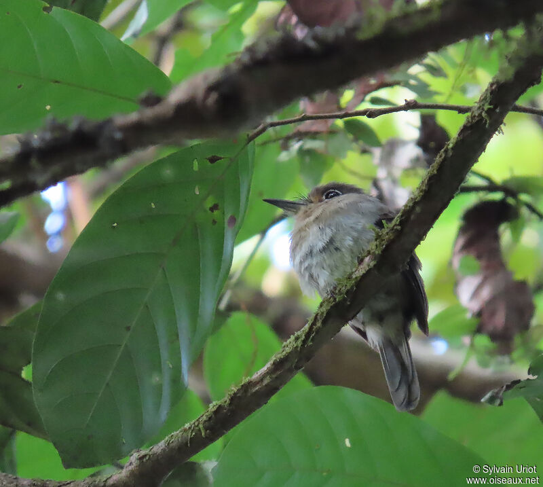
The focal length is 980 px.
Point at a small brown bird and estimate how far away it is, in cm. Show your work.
Position in the image: (339, 254)
Edge pixels: (313, 189), (419, 397)
Apparent span = √((419 - 313)² + (397 - 189)²) = 233 px
Physical span ≈ 13.6 cm
Distance = focal length × physical span / apparent span = 980 × 13.6 / 233 = 57.2 cm
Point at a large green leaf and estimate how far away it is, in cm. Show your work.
Position in the image: (138, 303)
Edge pixels: (62, 460), (214, 142)
Apparent span = √((214 - 62)² + (460 - 142)²) = 352 px
Physical span ≈ 15.6 cm
Distance = focal length × physical span / apparent span = 980 × 15.6 / 352 = 43.4 cm
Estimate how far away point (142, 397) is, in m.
0.434
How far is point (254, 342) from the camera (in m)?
0.542
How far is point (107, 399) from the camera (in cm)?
43.0
